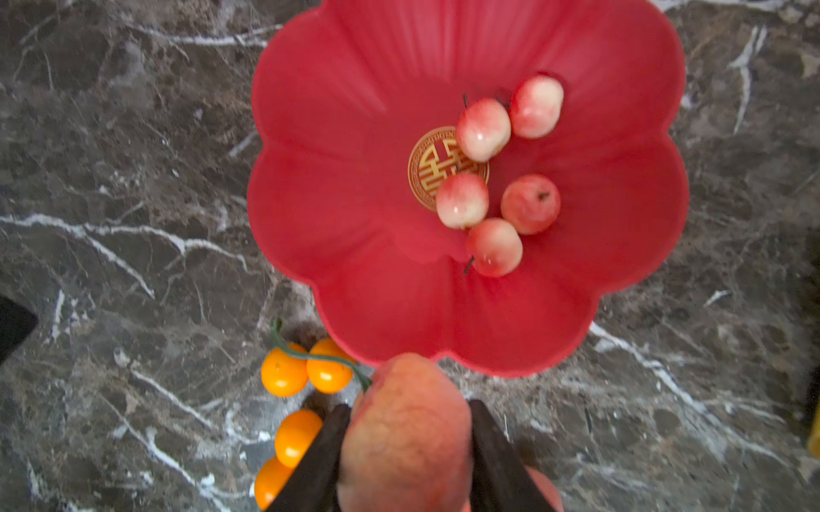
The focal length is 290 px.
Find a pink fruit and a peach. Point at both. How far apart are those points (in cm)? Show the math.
Pink fruit: at (531, 199), depth ≈ 17.5 cm
Peach: at (405, 468), depth ≈ 6.6 cm
Offset across the image ≈ 10.8 cm
Depth offset = 17.5 - 6.6 = 10.9 cm
Distance = √(offset across the image² + depth offset²) = √(10.8² + 10.9²) = 15.3 cm
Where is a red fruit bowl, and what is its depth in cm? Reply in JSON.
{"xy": [368, 70], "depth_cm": 20.7}
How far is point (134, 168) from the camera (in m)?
0.246
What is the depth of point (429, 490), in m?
0.066
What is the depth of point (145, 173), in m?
0.244
